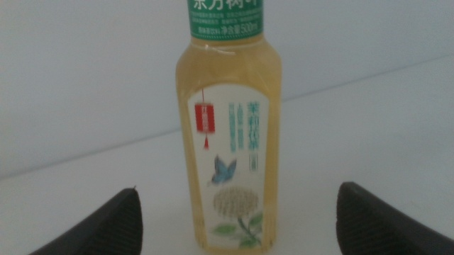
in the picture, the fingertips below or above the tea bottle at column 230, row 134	below
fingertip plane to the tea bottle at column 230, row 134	0.06 m
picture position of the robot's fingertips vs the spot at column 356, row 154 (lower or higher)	lower
